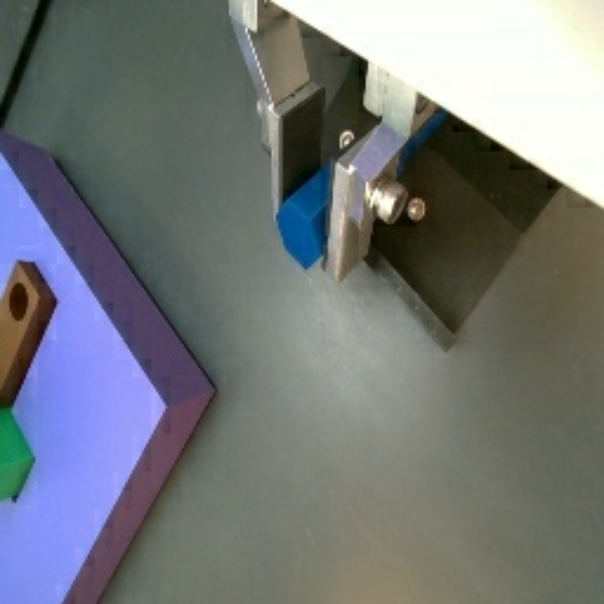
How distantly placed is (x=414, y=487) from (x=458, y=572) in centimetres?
4.0

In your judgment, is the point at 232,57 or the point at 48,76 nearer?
the point at 232,57

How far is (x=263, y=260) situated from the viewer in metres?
0.25

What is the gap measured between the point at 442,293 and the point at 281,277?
0.323ft

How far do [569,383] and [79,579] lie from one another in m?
0.30

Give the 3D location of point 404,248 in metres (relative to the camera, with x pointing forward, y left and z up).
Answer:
(0.208, -0.062, 0.024)

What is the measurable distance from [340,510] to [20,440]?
0.718 ft

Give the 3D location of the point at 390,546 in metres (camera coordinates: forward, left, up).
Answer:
(0.215, -0.056, -0.106)

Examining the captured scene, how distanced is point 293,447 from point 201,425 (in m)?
0.07

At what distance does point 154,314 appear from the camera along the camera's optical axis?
26.2 centimetres

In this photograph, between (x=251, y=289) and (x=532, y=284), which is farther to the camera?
(x=251, y=289)

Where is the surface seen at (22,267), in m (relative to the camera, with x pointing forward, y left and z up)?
(0.242, 0.180, 0.018)

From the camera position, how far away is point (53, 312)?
0.806 ft

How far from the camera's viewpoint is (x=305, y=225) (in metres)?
0.14

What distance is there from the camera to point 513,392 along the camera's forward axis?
19.3cm

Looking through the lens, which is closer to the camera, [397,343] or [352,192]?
[352,192]

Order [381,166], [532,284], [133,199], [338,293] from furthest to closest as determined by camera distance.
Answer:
[133,199]
[338,293]
[532,284]
[381,166]

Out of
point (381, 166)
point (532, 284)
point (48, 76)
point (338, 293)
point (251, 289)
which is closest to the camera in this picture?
point (381, 166)

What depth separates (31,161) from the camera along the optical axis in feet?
0.94

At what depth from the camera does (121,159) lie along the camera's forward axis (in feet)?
0.97

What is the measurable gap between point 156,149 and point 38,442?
17.6 centimetres

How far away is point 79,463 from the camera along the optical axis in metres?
0.23

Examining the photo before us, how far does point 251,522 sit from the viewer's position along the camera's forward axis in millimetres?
248
